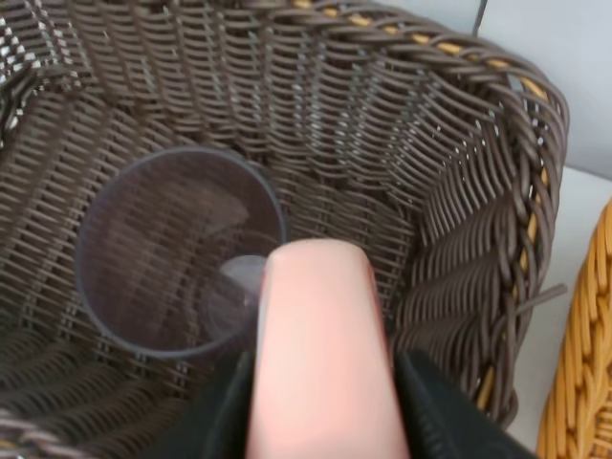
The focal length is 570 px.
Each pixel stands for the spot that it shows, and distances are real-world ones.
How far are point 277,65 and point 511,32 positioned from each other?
133 millimetres

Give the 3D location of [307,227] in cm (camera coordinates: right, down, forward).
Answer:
(0.2, -0.4, 32.4)

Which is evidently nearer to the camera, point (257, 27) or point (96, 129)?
point (257, 27)

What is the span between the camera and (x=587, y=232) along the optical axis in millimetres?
306

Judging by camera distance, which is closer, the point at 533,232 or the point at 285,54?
the point at 533,232

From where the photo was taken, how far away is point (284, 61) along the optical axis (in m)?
0.29

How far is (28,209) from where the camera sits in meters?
0.33

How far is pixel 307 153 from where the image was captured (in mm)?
328

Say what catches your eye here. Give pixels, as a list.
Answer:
- translucent purple cup [177, 252]
- pink bottle [320, 355]

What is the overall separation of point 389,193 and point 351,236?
0.106 feet

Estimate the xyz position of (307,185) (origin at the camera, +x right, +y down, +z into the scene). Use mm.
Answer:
(2, -29, 332)

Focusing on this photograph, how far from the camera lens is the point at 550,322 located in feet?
0.97

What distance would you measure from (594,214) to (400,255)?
0.10 metres

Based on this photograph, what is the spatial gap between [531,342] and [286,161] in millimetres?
164

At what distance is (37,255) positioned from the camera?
0.33 m

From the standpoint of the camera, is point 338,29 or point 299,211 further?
point 299,211

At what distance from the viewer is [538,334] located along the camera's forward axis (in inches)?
11.65

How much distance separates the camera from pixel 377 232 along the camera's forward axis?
0.32 metres
